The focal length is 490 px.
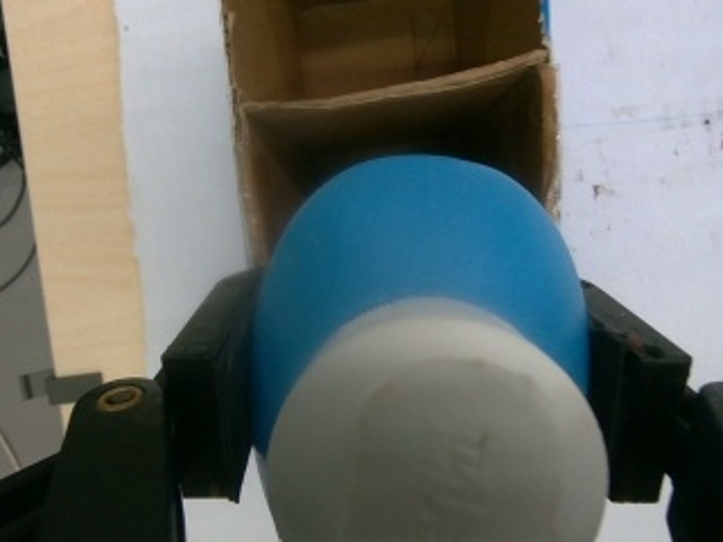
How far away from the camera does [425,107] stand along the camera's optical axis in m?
0.180

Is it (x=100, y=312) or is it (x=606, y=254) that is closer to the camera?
(x=606, y=254)

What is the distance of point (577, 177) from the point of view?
1.023 ft

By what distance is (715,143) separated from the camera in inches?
12.02

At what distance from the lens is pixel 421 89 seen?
0.496 feet

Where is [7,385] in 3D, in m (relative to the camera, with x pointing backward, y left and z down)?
(-1.053, 0.776, 0.250)

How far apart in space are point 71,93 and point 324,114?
27.3cm

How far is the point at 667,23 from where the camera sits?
0.300 meters

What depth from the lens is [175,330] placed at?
338mm

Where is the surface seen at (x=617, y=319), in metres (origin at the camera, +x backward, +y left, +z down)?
(-0.084, -0.044, 0.008)

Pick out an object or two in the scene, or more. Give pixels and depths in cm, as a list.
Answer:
- white cap (439, 452): 5.5 cm

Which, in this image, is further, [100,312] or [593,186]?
[100,312]

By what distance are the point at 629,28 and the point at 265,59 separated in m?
0.237

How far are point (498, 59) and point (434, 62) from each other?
0.100 meters

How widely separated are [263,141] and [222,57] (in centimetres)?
18.2

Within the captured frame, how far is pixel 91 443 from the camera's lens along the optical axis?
60 millimetres

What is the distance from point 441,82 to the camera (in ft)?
0.497

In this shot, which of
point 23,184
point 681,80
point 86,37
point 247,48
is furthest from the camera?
point 23,184
